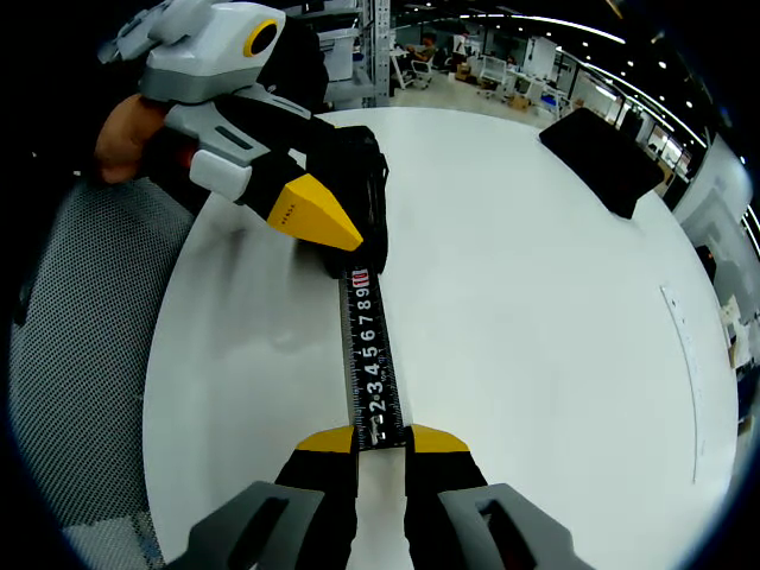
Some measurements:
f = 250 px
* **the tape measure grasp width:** 2.2cm
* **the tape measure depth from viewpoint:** 11.1cm
